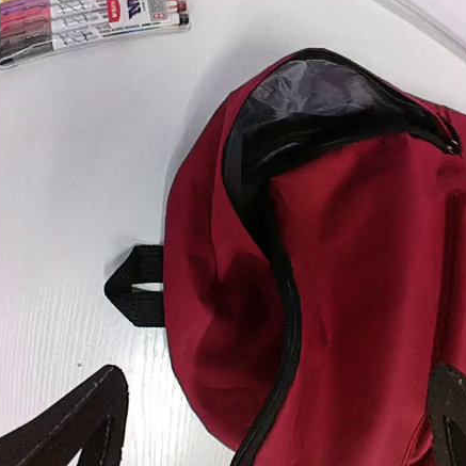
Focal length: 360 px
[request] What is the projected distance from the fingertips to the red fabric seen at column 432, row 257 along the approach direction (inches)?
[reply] 4.6 inches
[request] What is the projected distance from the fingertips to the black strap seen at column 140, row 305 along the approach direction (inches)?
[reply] 4.3 inches
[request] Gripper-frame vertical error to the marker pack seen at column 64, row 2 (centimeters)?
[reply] Up: 13.0 centimeters
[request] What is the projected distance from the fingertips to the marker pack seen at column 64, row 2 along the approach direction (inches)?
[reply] 7.0 inches
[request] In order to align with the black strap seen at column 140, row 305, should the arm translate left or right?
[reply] Left
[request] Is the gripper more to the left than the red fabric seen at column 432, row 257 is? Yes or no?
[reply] Yes
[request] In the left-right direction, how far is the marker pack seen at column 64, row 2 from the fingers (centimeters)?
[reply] Left: 15.5 centimeters
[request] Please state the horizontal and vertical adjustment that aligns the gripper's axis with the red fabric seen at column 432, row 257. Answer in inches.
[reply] Right: 3.7 inches and down: 1.4 inches
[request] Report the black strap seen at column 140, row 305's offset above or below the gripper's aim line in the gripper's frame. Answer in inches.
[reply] Down: 2.8 inches
